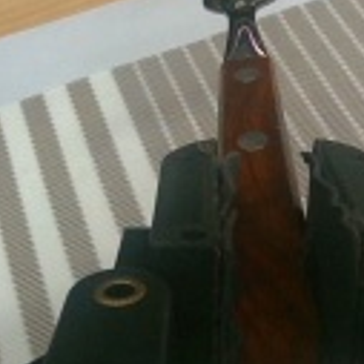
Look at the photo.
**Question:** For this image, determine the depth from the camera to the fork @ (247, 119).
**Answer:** Roughly 14.8 centimetres

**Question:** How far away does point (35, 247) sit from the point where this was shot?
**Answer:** Roughly 25.3 centimetres

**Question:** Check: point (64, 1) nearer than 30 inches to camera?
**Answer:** Yes

